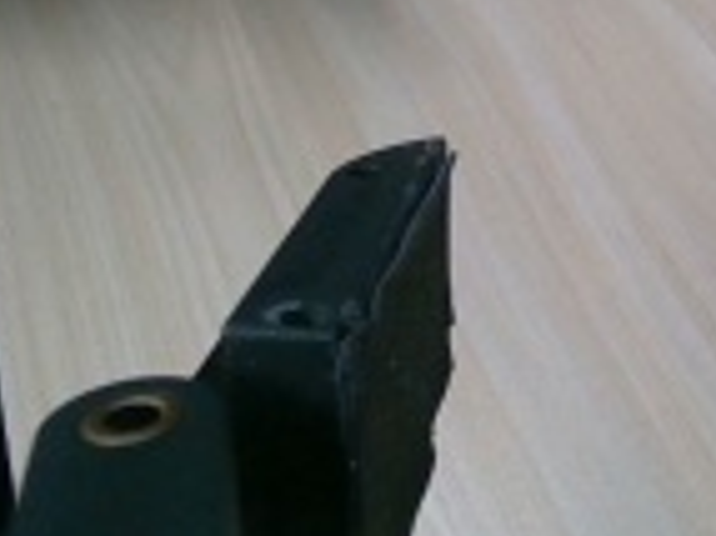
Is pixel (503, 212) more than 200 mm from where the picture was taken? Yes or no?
Yes.
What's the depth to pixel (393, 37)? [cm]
About 29.3 cm.
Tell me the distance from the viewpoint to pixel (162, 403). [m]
About 0.074 m.
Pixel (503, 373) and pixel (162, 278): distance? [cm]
About 9.8 cm.
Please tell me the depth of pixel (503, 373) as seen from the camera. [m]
About 0.229 m.
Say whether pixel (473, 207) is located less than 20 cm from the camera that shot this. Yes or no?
No.
